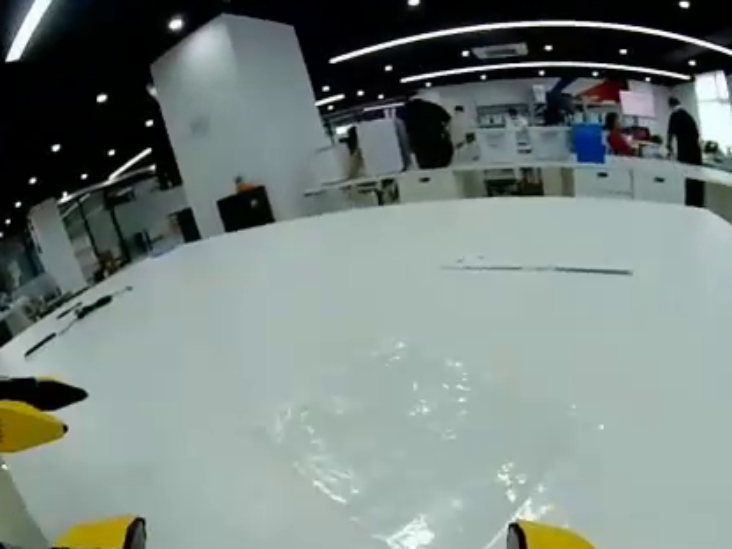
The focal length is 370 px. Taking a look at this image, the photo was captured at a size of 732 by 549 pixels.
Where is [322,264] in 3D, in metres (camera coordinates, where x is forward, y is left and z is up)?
(0.712, 0.083, 0.019)

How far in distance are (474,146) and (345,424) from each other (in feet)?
8.103

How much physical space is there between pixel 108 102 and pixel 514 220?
4.743 meters

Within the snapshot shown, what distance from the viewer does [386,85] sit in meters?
5.400

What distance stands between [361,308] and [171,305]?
463mm

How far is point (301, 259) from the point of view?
782 millimetres

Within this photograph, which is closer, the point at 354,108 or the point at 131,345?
the point at 131,345

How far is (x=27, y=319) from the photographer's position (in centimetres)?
326.6

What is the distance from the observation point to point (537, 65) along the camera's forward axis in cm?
473.6

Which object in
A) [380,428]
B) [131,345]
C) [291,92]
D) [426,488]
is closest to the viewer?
[426,488]

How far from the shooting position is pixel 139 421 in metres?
0.319

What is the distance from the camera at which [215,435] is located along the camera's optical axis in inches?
11.08

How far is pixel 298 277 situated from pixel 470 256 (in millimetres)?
308

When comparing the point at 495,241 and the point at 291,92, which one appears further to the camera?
the point at 291,92

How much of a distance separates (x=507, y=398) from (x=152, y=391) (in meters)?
0.390

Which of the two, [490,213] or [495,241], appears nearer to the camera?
[495,241]

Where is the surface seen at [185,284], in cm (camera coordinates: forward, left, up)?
(85.0, 44.8, -1.2)

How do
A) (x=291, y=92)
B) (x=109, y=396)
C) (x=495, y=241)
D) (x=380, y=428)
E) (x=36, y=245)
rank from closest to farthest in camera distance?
(x=380, y=428) < (x=109, y=396) < (x=495, y=241) < (x=291, y=92) < (x=36, y=245)

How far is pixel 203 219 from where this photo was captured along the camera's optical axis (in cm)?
276.4

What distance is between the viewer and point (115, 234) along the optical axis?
4.782 meters

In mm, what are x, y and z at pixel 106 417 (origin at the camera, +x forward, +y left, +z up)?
(334, 306, -159)

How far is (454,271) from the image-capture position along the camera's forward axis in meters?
0.539

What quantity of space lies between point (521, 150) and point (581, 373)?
231.7 cm
